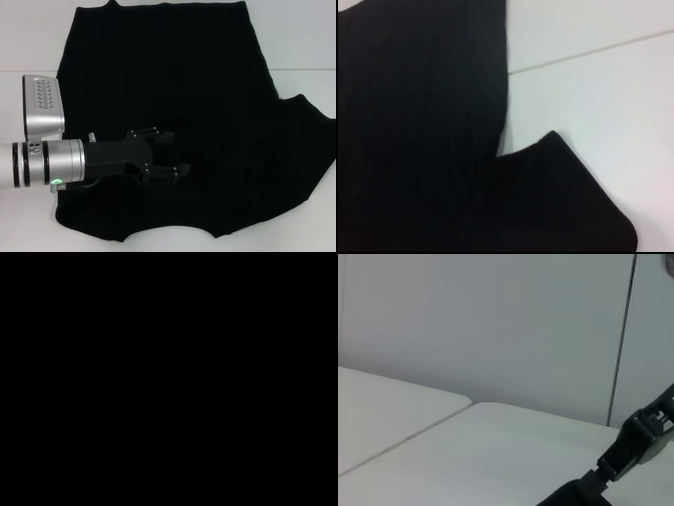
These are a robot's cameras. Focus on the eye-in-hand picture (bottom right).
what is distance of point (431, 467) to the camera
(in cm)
I'd say 64 cm.

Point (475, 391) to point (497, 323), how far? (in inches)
Best guess: 4 in.

